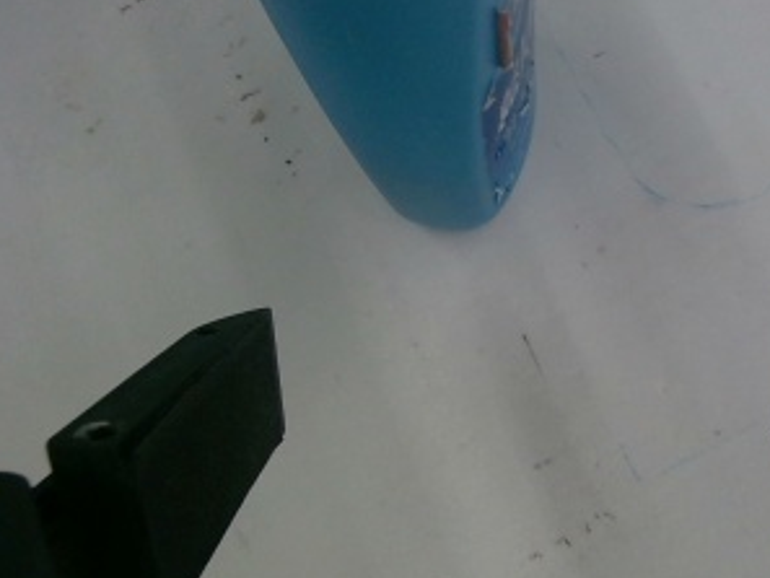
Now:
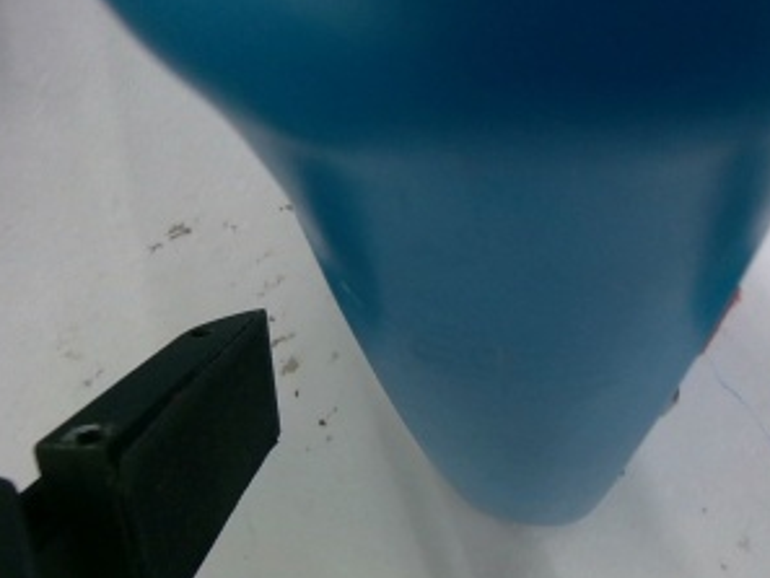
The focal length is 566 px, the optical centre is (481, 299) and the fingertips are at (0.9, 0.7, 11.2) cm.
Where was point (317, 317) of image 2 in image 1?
[278, 76]
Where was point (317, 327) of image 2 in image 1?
[279, 85]
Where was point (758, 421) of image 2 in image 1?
[627, 163]
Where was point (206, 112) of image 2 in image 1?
out of view
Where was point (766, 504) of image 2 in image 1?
[622, 223]
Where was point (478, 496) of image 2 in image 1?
[411, 211]
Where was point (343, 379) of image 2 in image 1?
[304, 128]
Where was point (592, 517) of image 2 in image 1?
[494, 228]
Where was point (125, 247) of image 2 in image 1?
[98, 6]
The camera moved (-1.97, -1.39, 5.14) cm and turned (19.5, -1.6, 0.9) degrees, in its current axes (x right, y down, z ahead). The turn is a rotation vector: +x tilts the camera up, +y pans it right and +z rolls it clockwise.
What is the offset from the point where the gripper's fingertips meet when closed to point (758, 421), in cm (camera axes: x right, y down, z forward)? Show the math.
Same point in image 1: (627, 163)
Lens distortion: small
With the camera's turn undone = (627, 163) rotated by (-19.5, 1.6, -0.9) degrees = (640, 356)
Parallax in x = 640 - 758 = -118 px
Pixels from centre = 640 - 481 = 159 px
Depth = (focal length * move right - pixels from centre * move ahead) / parallax = (566 * (-1.97) - 159 * 5.14) / (-118) = (-1115.02 - 817.26) / (-118) = -1932.28 / (-118) = 16.4 cm
Right of the camera = (x - centre x) * depth / focal length = (758 - 481) * 16.4 / 566 = 8.0 cm
Down from the camera = (y - centre y) * depth / focal length = (421 - 299) * 16.4 / 566 = 3.5 cm
Offset = (right, down, depth) - fingertips = (8.0, 3.5, 16.4) - (0.9, 0.7, 11.2) = (7.1, 2.8, 5.2) cm
Between the fingers? no
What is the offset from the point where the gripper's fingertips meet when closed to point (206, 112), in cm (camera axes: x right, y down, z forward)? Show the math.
Same point in image 1: out of view, so can't triangulate
Depth ~ 23.5 cm
Right of the camera = (x - centre x) * depth / focal length = (206 - 481) * 23.5 / 566 = -11.4 cm
Down from the camera = (y - centre y) * depth / focal length = (112 - 299) * 23.5 / 566 = -7.8 cm
Offset = (right, down, depth) - fingertips = (-11.4, -7.8, 23.5) - (0.9, 0.7, 11.2) = (-12.3, -8.5, 12.3) cm
Between the fingers? no
